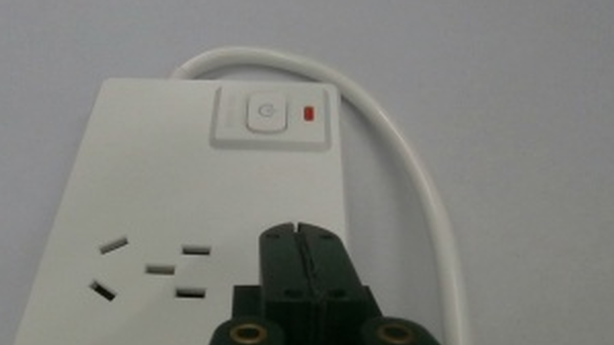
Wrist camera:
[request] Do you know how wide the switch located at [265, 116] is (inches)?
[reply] 0.5 in
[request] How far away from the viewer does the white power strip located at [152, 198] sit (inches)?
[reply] 5.2 in
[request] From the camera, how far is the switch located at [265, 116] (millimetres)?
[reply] 147 mm
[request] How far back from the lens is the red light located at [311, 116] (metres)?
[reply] 0.148 m
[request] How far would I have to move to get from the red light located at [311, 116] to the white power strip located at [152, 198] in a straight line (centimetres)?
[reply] 5.9 cm
